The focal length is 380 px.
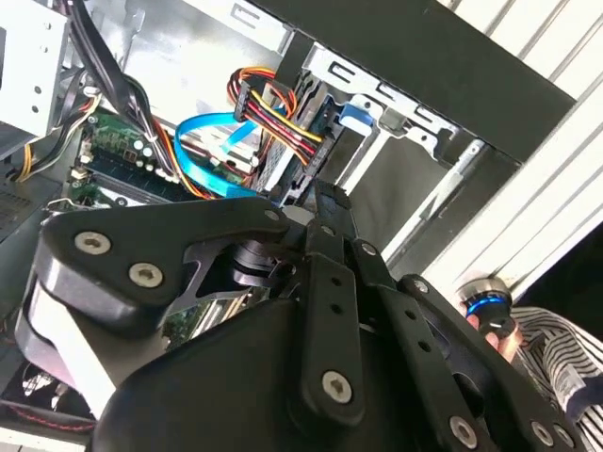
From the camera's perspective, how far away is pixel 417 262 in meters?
0.221

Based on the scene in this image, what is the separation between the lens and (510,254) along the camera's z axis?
1.468ft

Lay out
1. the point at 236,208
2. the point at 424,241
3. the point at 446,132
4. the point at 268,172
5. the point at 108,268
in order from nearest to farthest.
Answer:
the point at 108,268, the point at 236,208, the point at 446,132, the point at 424,241, the point at 268,172

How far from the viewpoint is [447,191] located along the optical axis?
201 mm

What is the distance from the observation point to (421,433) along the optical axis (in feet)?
0.220

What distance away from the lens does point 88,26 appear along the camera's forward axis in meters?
0.190

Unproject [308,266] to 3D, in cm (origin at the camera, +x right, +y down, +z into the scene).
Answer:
(0.2, 1.0, 9.4)

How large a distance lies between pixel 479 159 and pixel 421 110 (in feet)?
0.136

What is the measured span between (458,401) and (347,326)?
2.6cm

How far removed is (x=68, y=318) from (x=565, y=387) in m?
0.761

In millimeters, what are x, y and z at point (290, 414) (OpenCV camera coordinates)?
(-2, 32, 62)

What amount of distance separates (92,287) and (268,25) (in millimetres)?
132

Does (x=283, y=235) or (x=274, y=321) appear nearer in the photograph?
(x=274, y=321)

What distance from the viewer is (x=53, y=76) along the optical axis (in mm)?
169

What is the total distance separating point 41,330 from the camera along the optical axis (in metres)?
0.071

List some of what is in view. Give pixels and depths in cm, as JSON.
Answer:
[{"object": "sleeve", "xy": [556, 349], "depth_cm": 63.8}]

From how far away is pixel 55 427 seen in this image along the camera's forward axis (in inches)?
12.92

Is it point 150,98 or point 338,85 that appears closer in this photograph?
point 338,85
